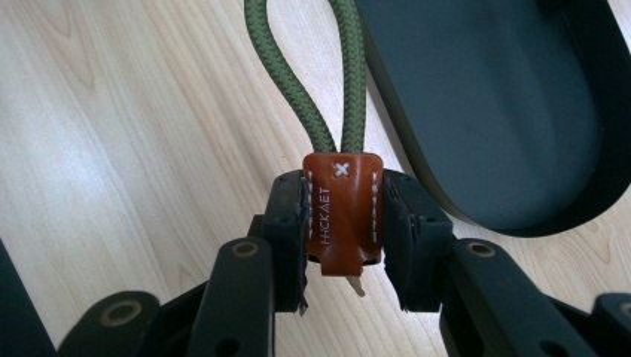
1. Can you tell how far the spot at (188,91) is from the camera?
Maybe 9.0 inches.
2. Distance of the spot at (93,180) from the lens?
Depth: 8.8 inches.
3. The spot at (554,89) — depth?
Its depth is about 9.4 inches.
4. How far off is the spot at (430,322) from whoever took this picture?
Roughly 9.1 inches from the viewpoint.
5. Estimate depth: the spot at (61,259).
8.8 inches.
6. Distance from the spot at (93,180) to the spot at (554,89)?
Somewhere around 13.4 inches.
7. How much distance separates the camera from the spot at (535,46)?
Approximately 9.4 inches.
